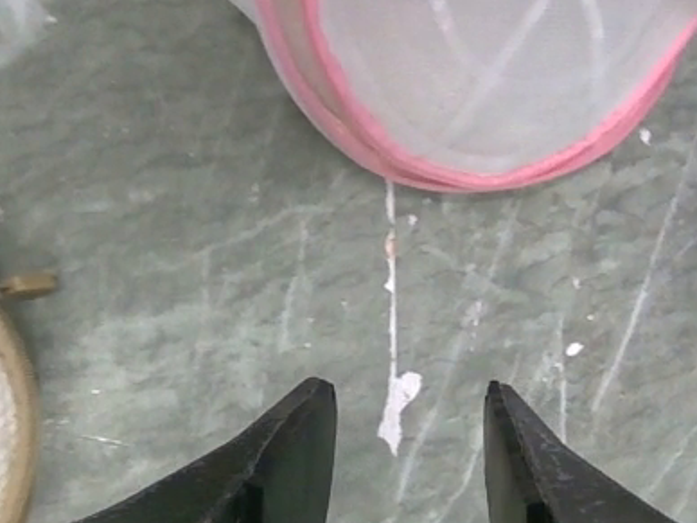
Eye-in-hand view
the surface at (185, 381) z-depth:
11 in
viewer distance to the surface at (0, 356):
9 in
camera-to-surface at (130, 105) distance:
10 in
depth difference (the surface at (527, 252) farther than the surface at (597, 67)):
2 in
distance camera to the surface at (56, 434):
10 in
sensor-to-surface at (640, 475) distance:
14 in
